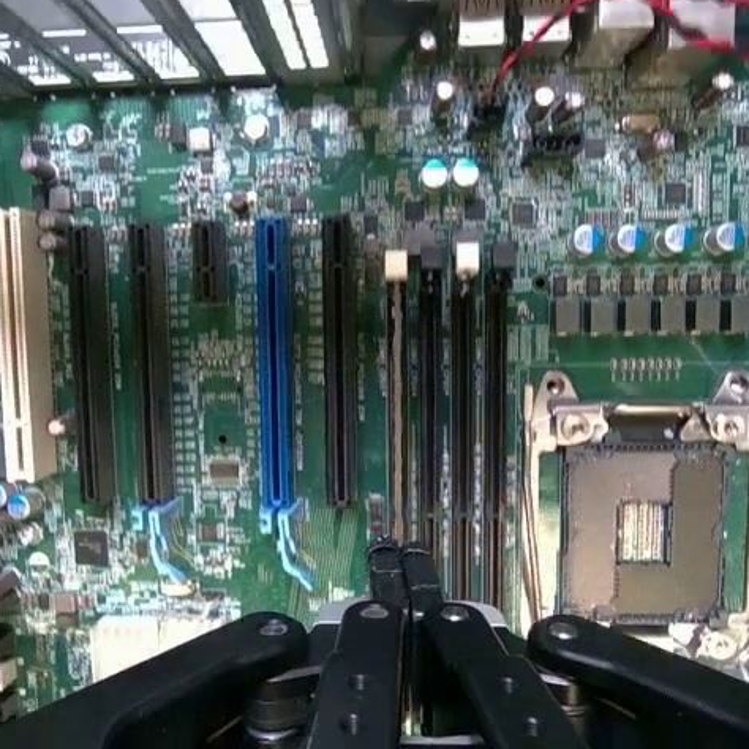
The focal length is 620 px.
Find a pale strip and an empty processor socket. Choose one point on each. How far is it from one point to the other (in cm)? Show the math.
Pale strip: at (395, 402), depth ≈ 19.6 cm
Empty processor socket: at (645, 520), depth ≈ 19.6 cm
Difference across the image ≈ 8.8 cm
Depth difference = 19.6 − 19.6 = 0.0 cm
Total distance = √(difference across the image² + depth difference²) = √(8.8² + 0.0²) = 8.8 cm
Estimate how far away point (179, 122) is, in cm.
19.8
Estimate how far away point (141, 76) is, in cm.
18.9
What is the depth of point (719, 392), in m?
0.192
